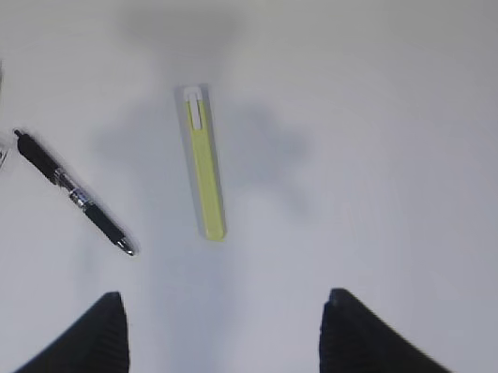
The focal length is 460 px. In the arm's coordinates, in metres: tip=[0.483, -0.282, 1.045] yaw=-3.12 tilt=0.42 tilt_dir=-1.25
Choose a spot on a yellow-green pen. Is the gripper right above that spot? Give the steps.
Yellow-green pen: pixel (203, 155)
Where the gripper would land: (255, 228)
Offset right in the image ≈ -0.043 m
Offset up in the image ≈ 0.061 m
Image right, in the arm's axes = (cos(yaw), sin(yaw)) = (cos(-3.12), sin(-3.12)) = (-1.000, -0.022)
Image up, in the arm's axes = (-sin(yaw), cos(yaw)) = (0.022, -1.000)
Move = offset right * image right + offset up * image up = -0.043 * (-1.000, -0.022) + 0.061 * (0.022, -1.000) = (0.044, -0.060) m
Goal = tip + move = (0.483, -0.282) + (0.044, -0.060) = (0.527, -0.342) m
Distance to move = sqrt(0.044^2 + (-0.060)^2) = 0.074 m
Lined up (within 0.02 m)? 0.074 >= 0.02, so no
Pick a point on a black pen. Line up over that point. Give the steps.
Black pen: pixel (30, 149)
Where the gripper would land: (255, 228)
Offset right in the image ≈ -0.190 m
Offset up in the image ≈ 0.067 m
Image right, in the arm's axes = (cos(yaw), sin(yaw)) = (cos(-3.12), sin(-3.12)) = (-1.000, -0.022)
Image up, in the arm's axes = (-sin(yaw), cos(yaw)) = (0.022, -1.000)
Move = offset right * image right + offset up * image up = -0.190 * (-1.000, -0.022) + 0.067 * (0.022, -1.000) = (0.191, -0.063) m
Goal = tip + move = (0.483, -0.282) + (0.191, -0.063) = (0.674, -0.345) m
Distance to move = sqrt(0.191^2 + (-0.063)^2) = 0.201 m
Lined up before moving (within 0.02 m)? 0.201 >= 0.02, so no
